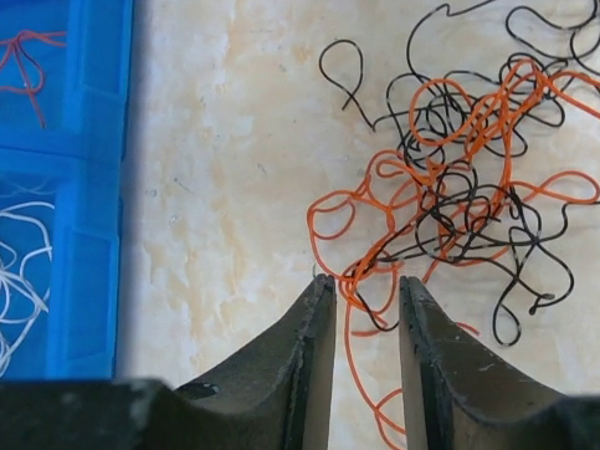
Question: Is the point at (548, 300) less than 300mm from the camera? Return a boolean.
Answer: True

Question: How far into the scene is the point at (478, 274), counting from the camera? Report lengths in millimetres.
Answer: It's 259mm away.

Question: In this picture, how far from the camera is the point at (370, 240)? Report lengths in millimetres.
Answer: Roughly 286mm from the viewpoint.

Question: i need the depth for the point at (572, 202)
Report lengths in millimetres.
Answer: It's 242mm away.

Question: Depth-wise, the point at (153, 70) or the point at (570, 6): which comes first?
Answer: That would be the point at (570, 6).

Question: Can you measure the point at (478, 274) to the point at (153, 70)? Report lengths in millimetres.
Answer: Close to 250mm.

